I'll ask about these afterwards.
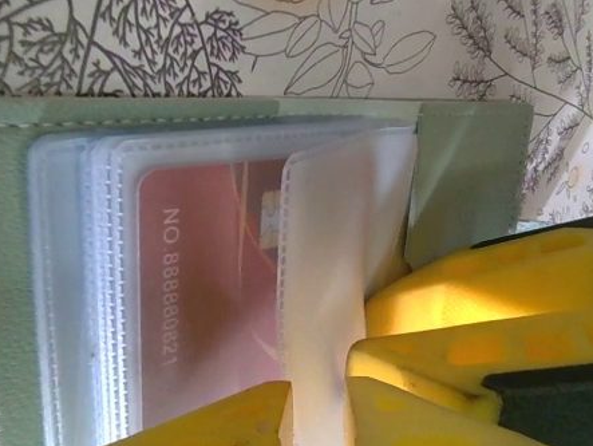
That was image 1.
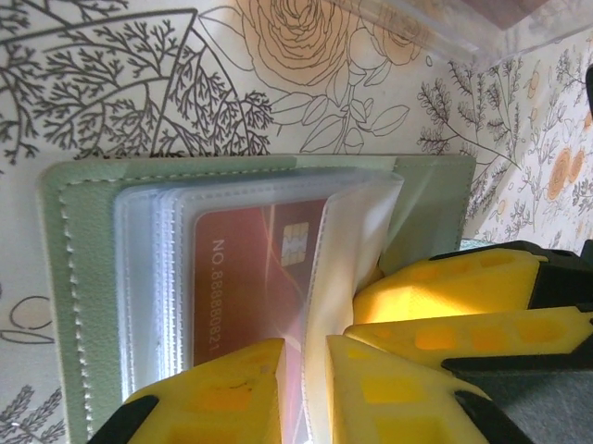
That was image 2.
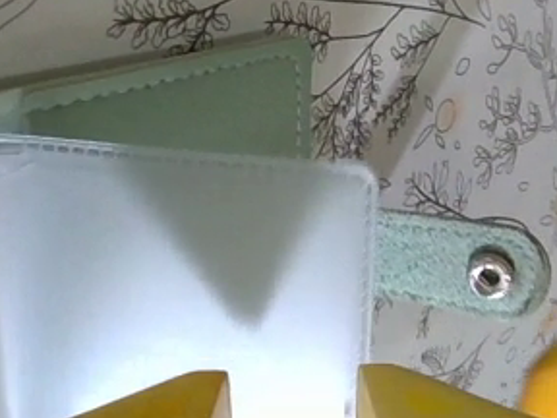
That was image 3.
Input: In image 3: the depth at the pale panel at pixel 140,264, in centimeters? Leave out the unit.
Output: 10.3
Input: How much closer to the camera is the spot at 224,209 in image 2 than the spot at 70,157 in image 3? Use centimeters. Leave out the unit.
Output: 2.7
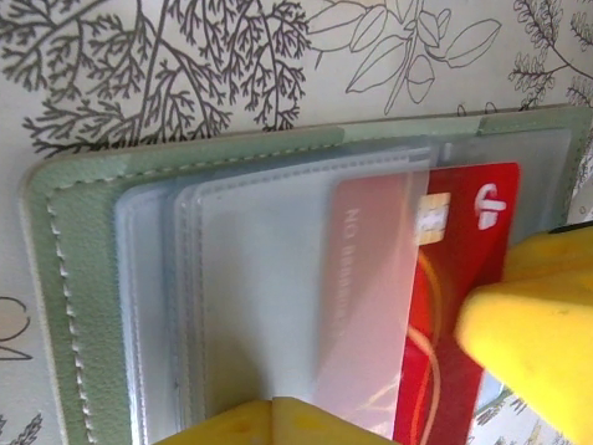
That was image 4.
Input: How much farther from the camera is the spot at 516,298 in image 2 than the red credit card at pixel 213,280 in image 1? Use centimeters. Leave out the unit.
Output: 2.9
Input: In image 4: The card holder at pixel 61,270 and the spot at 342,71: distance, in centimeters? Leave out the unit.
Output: 6.1
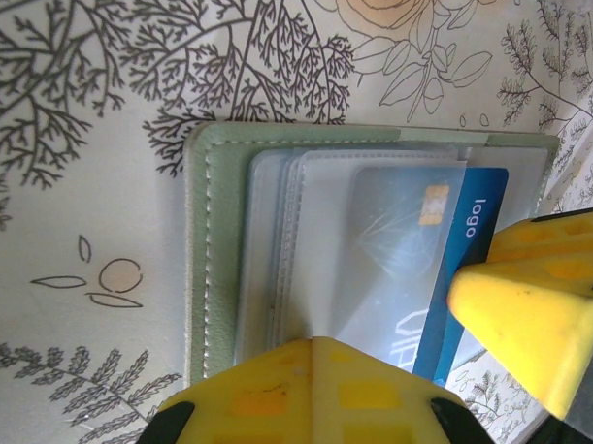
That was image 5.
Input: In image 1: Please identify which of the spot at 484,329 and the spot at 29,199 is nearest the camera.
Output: spot at 29,199
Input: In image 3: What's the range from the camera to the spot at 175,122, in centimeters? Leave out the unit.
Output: 12.6
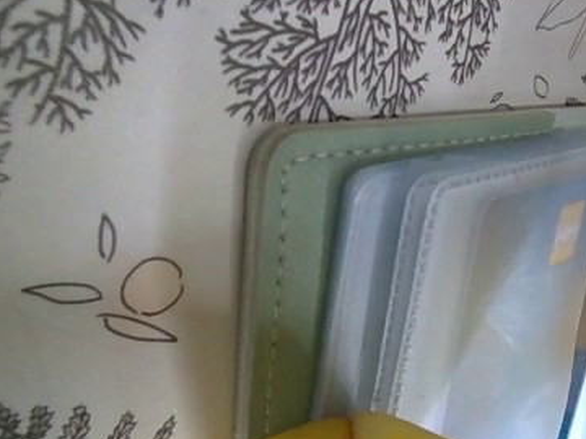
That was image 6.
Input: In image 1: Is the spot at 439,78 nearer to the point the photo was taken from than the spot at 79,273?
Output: no
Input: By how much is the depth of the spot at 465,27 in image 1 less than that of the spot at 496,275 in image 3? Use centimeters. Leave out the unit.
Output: 2.1
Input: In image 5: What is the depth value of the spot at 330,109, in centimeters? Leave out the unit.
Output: 8.7
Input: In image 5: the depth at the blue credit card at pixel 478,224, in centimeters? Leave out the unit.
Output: 11.6
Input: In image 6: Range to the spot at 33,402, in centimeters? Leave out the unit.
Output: 6.8
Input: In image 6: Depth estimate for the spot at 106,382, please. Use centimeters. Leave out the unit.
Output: 7.2
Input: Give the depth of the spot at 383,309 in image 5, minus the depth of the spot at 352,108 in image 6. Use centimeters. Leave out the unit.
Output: 3.0
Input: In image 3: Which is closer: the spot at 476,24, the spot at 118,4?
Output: spot at 118,4
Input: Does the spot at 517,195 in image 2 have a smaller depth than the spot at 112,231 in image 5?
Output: no
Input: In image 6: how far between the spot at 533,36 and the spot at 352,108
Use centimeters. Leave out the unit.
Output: 3.9
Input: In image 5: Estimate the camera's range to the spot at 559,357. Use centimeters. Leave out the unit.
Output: 8.8
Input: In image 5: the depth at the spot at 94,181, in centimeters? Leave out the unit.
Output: 6.3
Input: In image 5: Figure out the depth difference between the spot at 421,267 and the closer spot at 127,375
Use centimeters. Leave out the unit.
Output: 3.3
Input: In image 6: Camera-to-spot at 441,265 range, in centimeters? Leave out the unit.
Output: 9.0
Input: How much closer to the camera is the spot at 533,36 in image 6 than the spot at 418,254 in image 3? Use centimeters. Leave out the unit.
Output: 6.9
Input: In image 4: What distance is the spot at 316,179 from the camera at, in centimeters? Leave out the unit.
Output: 8.4
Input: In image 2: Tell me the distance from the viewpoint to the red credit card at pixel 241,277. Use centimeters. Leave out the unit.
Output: 8.2
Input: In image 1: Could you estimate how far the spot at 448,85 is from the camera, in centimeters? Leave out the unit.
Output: 14.0
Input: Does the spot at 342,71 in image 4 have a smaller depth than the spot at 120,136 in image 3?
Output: yes
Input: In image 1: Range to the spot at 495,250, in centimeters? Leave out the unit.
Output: 13.6
